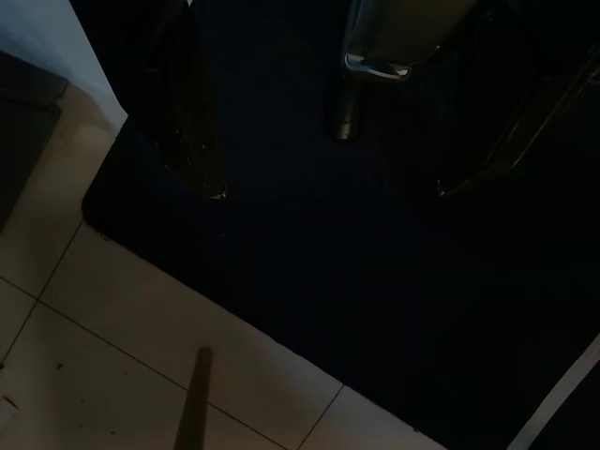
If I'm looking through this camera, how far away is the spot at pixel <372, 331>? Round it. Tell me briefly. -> Approximately 0.68 m.
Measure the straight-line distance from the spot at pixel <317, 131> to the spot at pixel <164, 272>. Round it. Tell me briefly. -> ~0.38 m
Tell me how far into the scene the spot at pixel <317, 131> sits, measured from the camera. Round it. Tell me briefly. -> Around 0.64 m.
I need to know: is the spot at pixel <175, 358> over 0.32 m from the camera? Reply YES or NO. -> YES.
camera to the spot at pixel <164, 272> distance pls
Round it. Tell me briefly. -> About 0.69 m from the camera.
